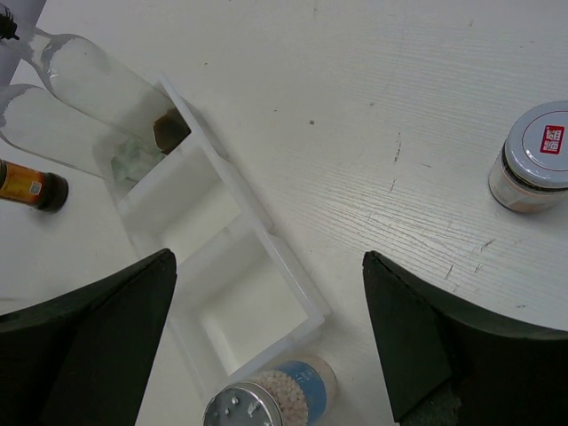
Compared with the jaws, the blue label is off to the right.
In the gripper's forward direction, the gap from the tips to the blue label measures 0.6 centimetres.
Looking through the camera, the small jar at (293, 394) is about 26.6 centimetres away.
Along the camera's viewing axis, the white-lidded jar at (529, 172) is 24.4 centimetres out.
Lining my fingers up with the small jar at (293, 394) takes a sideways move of 1.3 centimetres right.
